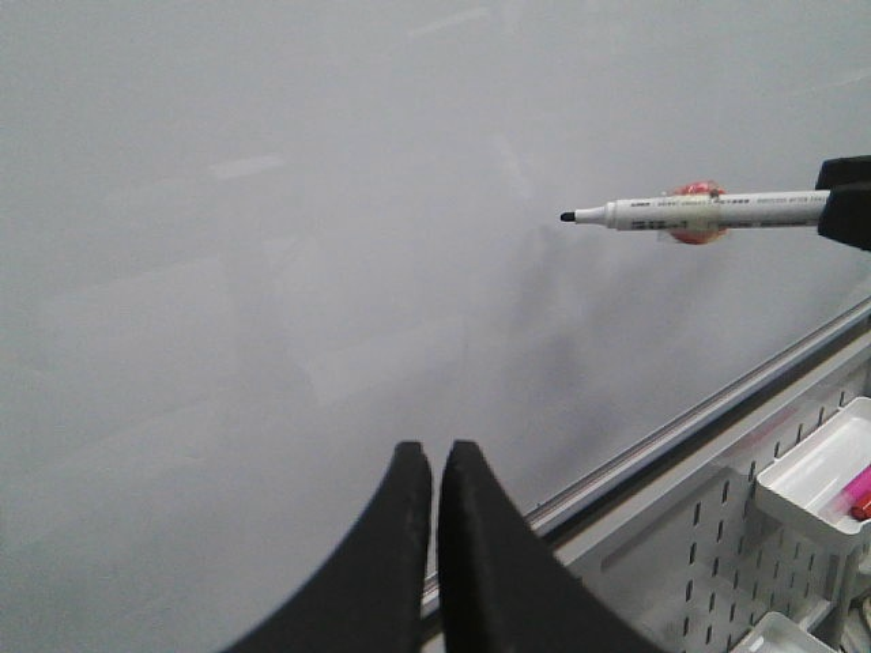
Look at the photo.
### Give your best guess for how wide the pen at 712,211 is. Answer in mm. Reply in plain English.
I'd estimate 15 mm.

